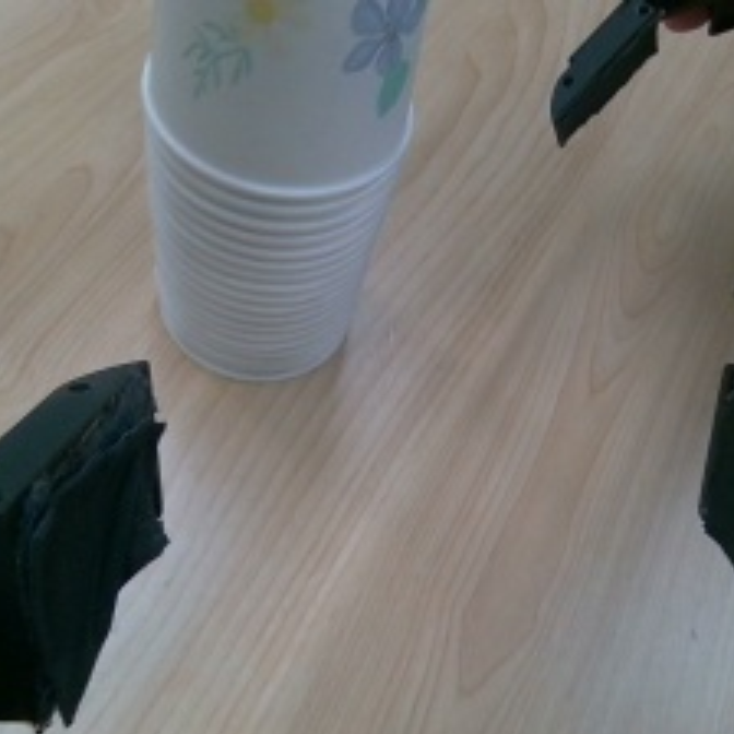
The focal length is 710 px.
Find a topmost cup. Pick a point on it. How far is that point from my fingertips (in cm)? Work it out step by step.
Where the fingertips would meet: pixel (421, 441), depth ≈ 11.4 cm
Topmost cup: pixel (280, 77), depth ≈ 15.1 cm
Forward = object depth - fingertip depth = 15.1 - 11.4 = 3.7 cm
Right of the fingertips ≈ -2.7 cm
Down from the fingertips ≈ -7.5 cm
Total distance = √(forward² + right² + down²) = √(3.7² + (-2.7)² + (-7.5)²) = 8.8 cm
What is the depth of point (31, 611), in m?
0.07
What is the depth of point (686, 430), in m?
0.28
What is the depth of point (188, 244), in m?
0.20
